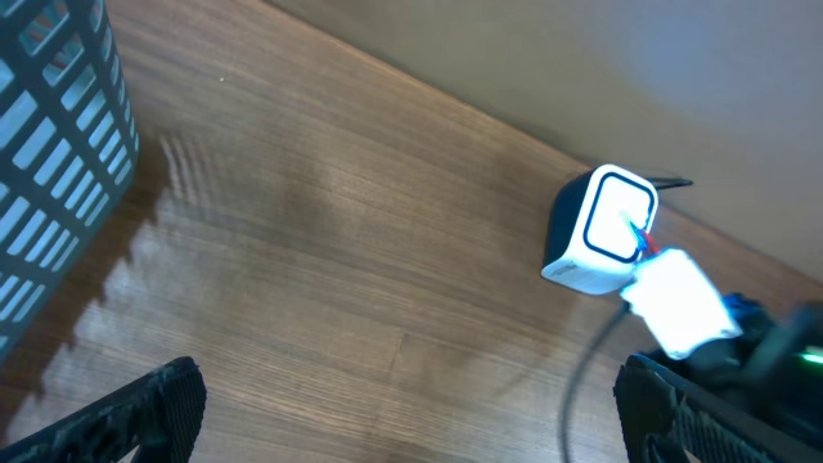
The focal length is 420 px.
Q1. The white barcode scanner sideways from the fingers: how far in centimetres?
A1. right: 20.1 cm

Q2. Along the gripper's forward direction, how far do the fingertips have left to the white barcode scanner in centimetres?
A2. 32.8 cm

